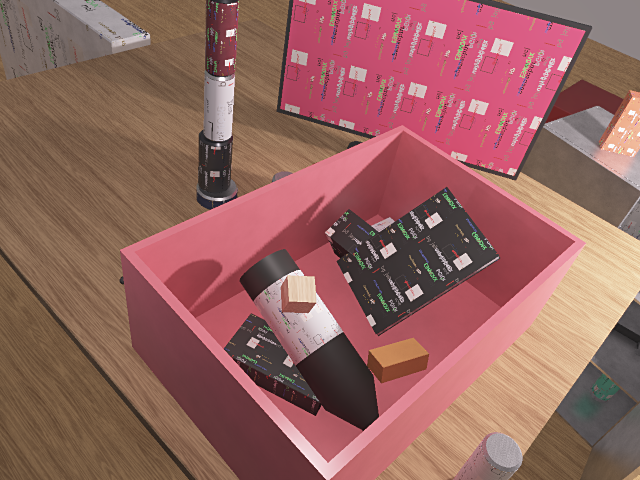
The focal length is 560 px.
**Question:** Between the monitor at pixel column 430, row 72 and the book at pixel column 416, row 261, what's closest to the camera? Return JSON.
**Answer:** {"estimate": "book"}

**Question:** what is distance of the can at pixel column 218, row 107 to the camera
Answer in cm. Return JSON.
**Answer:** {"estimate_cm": 100.3}

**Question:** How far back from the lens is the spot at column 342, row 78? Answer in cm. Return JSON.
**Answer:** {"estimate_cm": 121.7}

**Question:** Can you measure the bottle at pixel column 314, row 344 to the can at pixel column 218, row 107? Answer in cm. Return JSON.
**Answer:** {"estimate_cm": 47.3}

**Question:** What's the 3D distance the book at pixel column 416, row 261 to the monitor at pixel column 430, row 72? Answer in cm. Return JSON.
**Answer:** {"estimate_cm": 44.7}

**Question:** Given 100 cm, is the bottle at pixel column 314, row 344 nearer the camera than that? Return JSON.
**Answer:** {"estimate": true}

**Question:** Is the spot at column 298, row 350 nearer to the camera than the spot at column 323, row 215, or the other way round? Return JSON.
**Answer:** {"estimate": "spot at column 298, row 350"}

